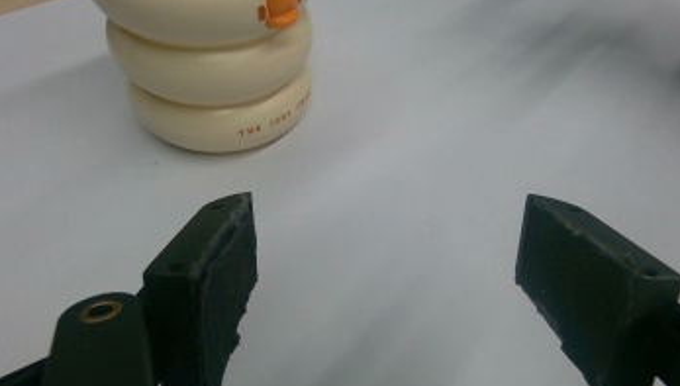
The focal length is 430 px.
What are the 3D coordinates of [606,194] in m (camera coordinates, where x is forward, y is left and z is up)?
(0.245, -0.157, -0.001)

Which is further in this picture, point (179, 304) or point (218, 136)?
point (218, 136)

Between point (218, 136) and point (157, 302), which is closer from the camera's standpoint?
point (157, 302)

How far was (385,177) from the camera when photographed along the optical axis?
0.239 meters

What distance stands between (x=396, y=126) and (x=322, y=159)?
2.21 inches

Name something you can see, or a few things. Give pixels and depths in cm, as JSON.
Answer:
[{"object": "holder", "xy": [208, 53], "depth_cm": 19.3}]

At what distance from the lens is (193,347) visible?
2.79 inches

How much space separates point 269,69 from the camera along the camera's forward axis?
207 millimetres

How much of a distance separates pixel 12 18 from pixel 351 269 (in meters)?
0.306

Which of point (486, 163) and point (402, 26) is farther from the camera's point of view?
point (402, 26)

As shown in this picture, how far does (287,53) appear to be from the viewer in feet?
0.688

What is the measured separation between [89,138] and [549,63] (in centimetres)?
32.6

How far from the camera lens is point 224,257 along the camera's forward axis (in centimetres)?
8.0

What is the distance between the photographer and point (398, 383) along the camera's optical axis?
17.0cm

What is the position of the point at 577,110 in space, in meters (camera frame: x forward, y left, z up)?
(0.295, -0.167, 0.058)

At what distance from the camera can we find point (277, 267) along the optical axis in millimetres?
198

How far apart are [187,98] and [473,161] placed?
0.533ft

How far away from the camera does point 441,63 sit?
317mm
